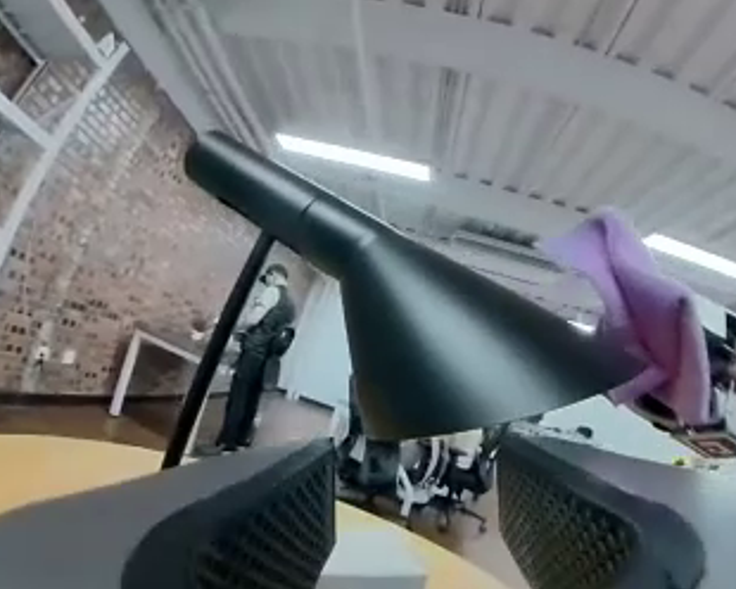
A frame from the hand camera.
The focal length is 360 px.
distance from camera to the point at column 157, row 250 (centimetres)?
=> The camera is 280.1 cm from the point at column 157, row 250.
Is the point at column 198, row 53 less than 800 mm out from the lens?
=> no
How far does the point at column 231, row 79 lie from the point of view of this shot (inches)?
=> It's about 87.5 in away.
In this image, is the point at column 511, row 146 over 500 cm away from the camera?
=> no
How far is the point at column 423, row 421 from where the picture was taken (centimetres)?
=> Close to 14.7 cm.
